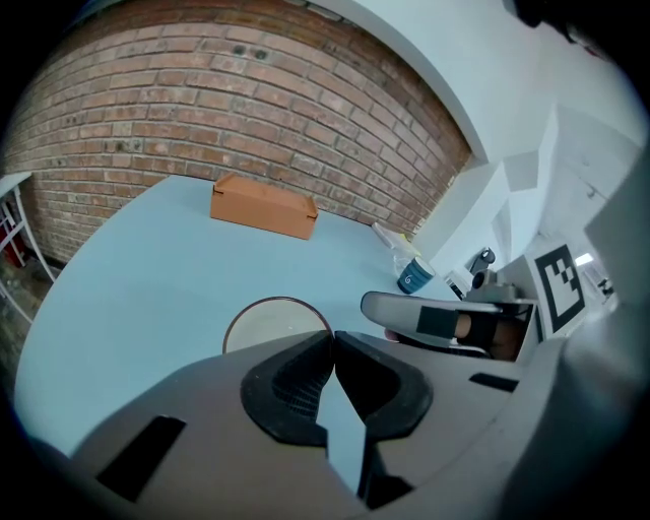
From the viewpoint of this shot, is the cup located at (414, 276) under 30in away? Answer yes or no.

yes

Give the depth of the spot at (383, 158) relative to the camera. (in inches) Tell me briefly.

About 21.1in from the camera.

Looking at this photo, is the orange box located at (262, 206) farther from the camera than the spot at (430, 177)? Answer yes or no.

no

